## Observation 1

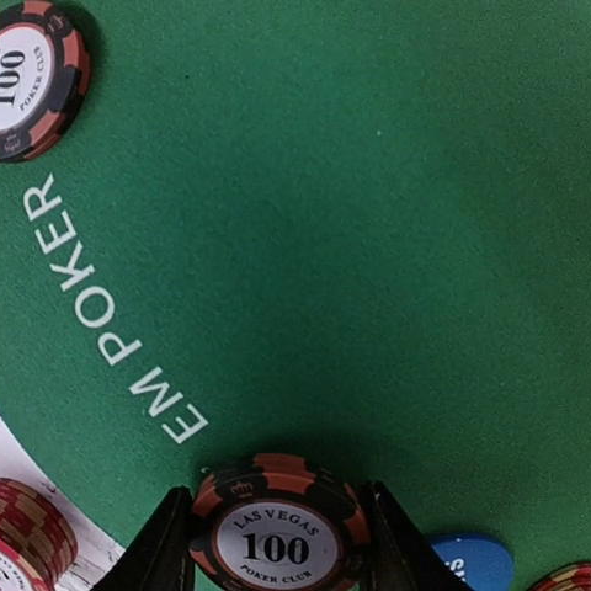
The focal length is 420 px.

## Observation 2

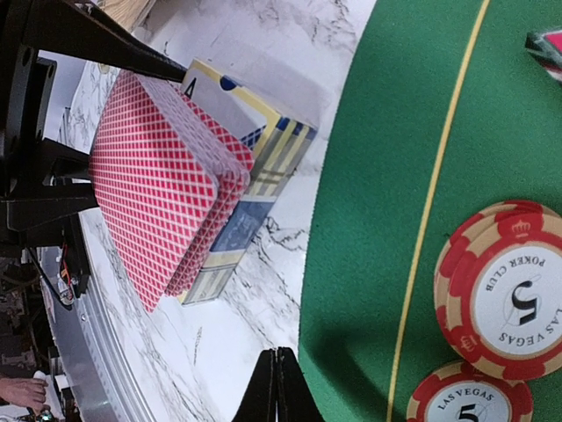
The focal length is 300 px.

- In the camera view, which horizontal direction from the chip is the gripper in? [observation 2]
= left
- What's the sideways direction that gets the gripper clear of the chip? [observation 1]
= right
